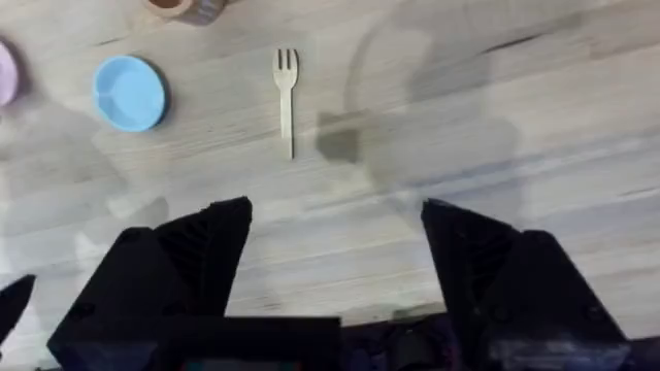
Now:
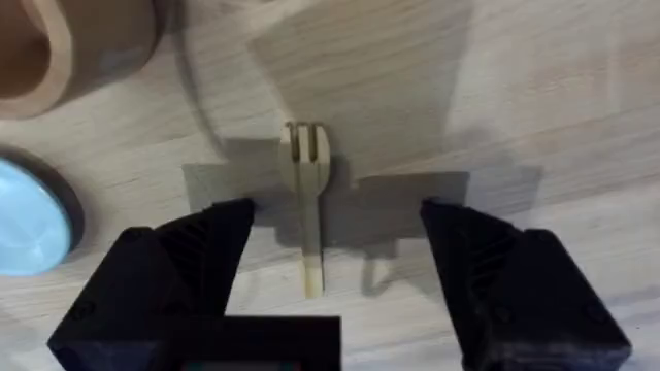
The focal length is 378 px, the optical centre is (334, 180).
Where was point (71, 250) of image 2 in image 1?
[161, 120]
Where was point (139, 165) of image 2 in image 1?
[204, 70]
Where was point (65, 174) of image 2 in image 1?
[167, 74]
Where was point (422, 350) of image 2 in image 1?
[354, 211]
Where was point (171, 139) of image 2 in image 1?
[222, 56]
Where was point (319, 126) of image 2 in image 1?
[292, 50]
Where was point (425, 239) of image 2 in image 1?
[349, 122]
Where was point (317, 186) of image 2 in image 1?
[290, 83]
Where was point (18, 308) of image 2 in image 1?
[121, 163]
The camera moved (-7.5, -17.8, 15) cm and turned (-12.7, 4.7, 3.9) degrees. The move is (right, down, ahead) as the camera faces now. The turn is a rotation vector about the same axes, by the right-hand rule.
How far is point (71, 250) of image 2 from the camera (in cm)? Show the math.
Same point in image 1: (161, 120)
Lens distortion: small
Without the rotation = (161, 120) rotated by (12.7, -4.7, -3.9) degrees = (103, 39)
Parallax in y = 39 - 250 = -211 px
Pixels from centre = 39 - 180 = -141 px
Depth = (focal length * move down - pixels from centre * move ahead) / parallax = (378 * (-17.8) - (-141) * 15) / (-211) = (-6728.4 - (-2115)) / (-211) = -4613.4 / (-211) = 21.9 cm
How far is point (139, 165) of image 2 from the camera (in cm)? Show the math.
Same point in image 1: (204, 70)
Lens distortion: small
Without the rotation = (204, 70) rotated by (12.7, -4.7, -3.9) degrees = (142, -23)
Parallax in y = -23 - 165 = -188 px
Pixels from centre = -23 - 180 = -203 px
Depth = (focal length * move down - pixels from centre * move ahead) / parallax = (378 * (-17.8) - (-203) * 15) / (-188) = (-6728.4 - (-3045)) / (-188) = -3683.4 / (-188) = 19.6 cm
